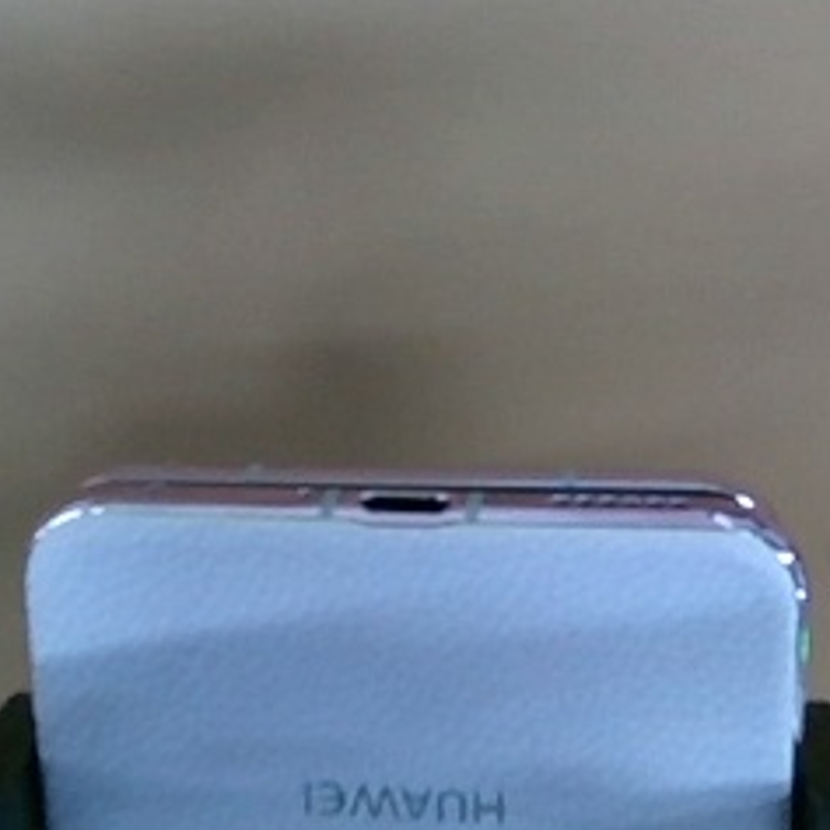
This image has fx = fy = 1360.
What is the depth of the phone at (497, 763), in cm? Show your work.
Real size: about 7.3 cm
Opposite edges: (43, 763), (793, 763)
Size in pixels = 793 - 43 = 750 px
Depth = focal length * real size / size in pixels = 1360 * 7.3 / 750 = 13.2 cm
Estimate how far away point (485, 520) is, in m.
0.127
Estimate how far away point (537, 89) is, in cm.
25.3
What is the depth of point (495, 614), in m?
0.126
